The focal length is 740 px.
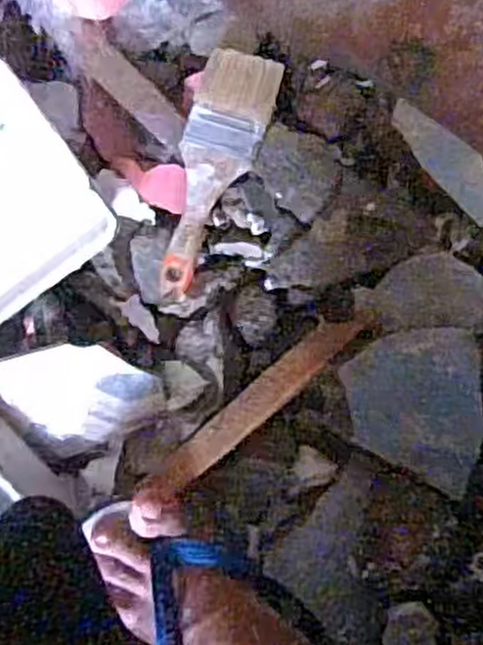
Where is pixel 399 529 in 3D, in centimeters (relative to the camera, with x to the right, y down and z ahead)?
(11.7, 15.0, 56.5)

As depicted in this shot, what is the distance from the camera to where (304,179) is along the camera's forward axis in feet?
1.90

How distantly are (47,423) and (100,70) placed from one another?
28.0 centimetres

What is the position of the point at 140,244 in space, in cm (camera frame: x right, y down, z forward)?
(-8.3, -6.5, 61.7)

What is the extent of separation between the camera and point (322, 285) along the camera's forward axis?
587 millimetres

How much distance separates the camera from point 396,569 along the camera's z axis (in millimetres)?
559

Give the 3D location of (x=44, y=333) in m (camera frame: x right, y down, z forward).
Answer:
(-0.151, 0.006, 0.593)

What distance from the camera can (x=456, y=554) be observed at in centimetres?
55.1

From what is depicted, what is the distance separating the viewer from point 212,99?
56.3 centimetres

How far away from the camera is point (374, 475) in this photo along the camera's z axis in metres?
0.58

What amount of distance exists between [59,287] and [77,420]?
0.10m

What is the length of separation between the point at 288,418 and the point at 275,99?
0.25m

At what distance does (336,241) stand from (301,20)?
328mm

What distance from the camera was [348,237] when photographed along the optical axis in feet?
1.87

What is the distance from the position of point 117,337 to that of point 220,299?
0.300ft

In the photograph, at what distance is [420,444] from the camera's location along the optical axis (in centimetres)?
56.2

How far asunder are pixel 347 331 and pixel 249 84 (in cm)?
20.2

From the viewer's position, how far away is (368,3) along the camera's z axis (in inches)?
9.20
